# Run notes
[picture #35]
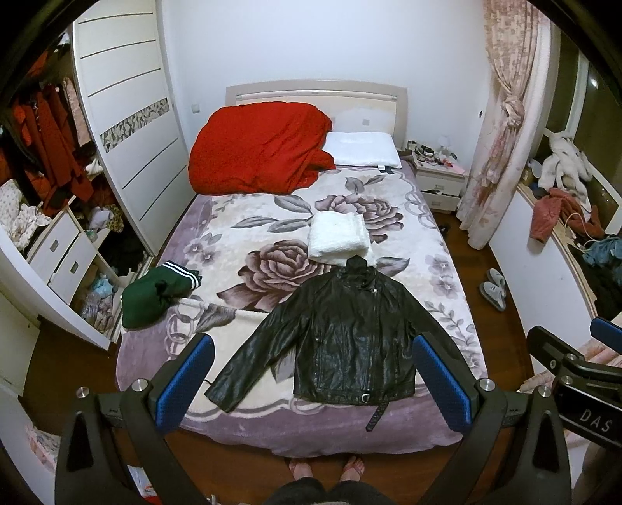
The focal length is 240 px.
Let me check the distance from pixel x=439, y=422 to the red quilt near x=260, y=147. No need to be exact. 5 feet
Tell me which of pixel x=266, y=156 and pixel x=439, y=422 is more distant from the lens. Pixel x=266, y=156
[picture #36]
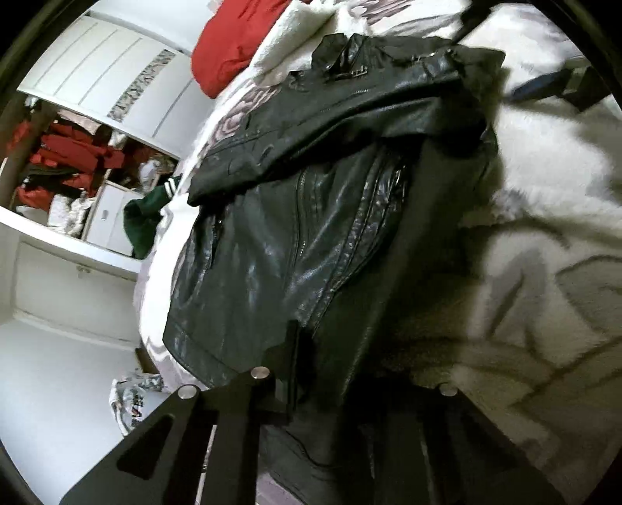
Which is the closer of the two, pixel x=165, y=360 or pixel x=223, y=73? Pixel x=165, y=360
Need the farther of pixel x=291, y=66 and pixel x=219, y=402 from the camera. Pixel x=291, y=66
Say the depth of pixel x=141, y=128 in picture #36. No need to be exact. 4 feet
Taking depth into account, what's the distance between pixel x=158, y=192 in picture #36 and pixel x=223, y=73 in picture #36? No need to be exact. 2 feet
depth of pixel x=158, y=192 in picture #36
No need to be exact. 2 feet
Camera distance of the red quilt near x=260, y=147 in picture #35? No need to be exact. 4 feet
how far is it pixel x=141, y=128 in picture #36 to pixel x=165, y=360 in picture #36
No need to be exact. 6 feet
